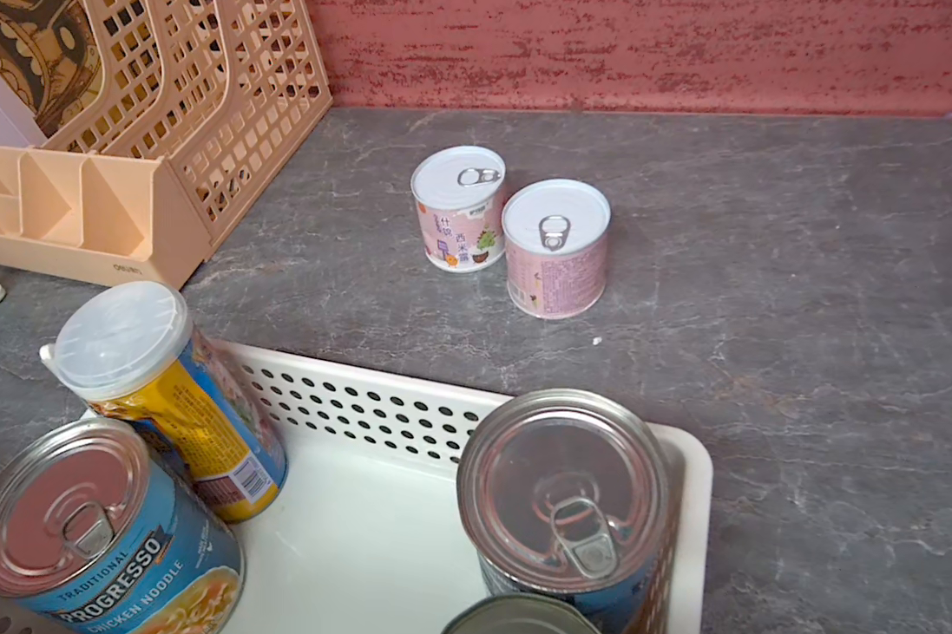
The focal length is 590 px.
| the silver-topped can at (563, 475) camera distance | 24.1 centimetres |
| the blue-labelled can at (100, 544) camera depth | 25.8 centimetres |
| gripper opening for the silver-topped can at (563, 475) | 8.6 centimetres |
